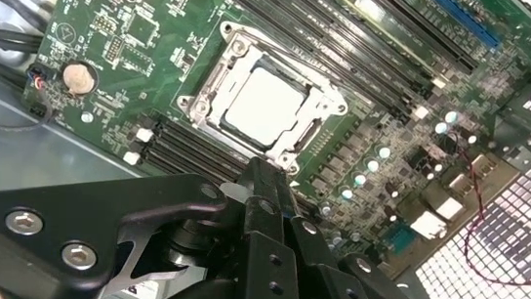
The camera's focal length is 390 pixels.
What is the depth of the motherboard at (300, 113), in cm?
27.9
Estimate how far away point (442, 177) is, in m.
0.295
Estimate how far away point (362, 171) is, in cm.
29.6
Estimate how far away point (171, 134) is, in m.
0.279
